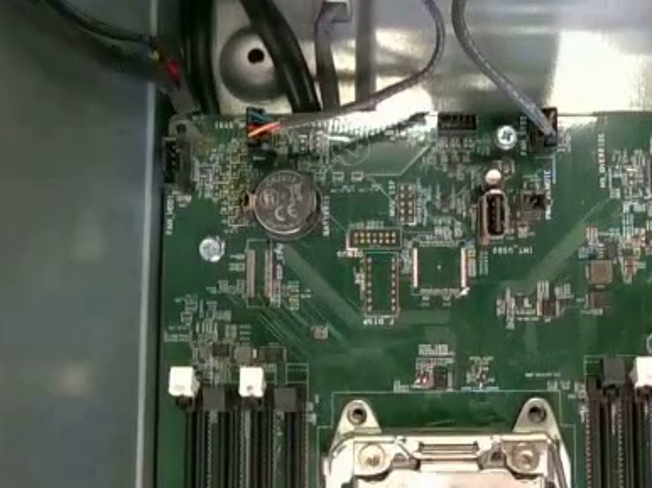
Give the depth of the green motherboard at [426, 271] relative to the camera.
21.1 centimetres
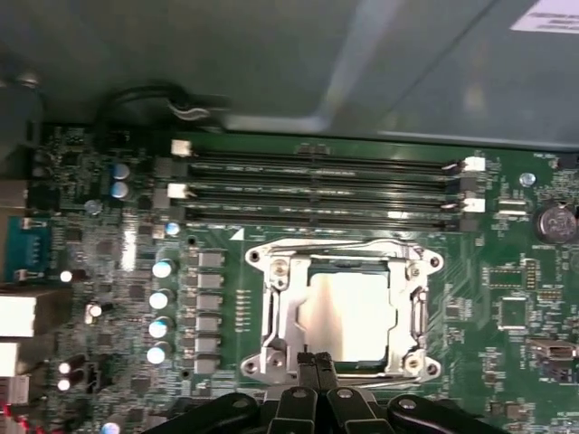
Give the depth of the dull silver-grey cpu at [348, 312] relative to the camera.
17.7 centimetres
